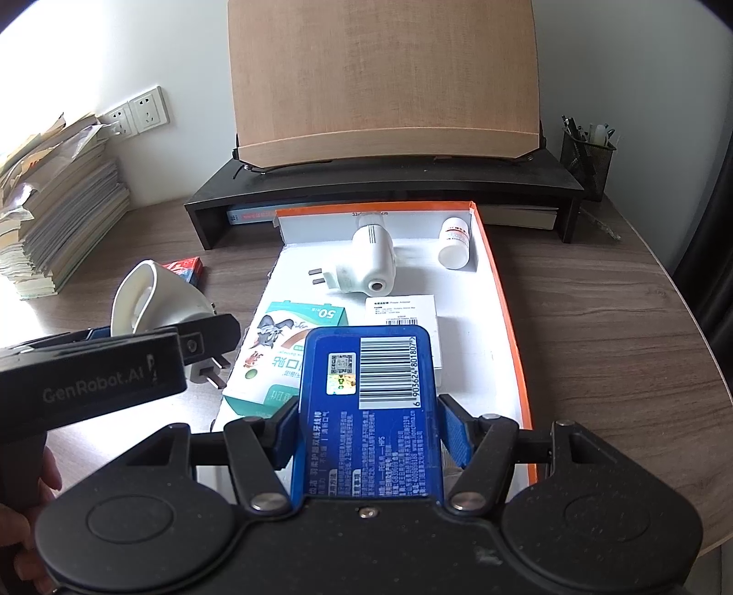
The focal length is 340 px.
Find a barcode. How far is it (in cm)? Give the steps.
Pixel: (371, 403)
Edge pixels: (359, 373), (418, 372)
Size in pixels = sqrt((418 - 359)^2 + (373 - 372)^2) = 59 px
Actual size ≈ 2.3 cm
Depth = focal length * actual size / size in pixels = 340 * 2.3 / 59 = 13.3 cm
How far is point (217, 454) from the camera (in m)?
0.084
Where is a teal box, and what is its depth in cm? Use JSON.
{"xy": [284, 347], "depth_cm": 25.5}
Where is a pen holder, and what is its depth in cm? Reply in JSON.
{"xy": [588, 155], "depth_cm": 39.0}
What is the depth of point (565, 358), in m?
0.259
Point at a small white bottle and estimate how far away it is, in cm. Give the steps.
Pixel: (453, 242)
Edge pixels: (438, 243), (469, 243)
Size in pixels = 469 - 438 = 31 px
Actual size ≈ 3.1 cm
Depth = focal length * actual size / size in pixels = 340 * 3.1 / 31 = 34.0 cm
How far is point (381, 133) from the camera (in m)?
0.358
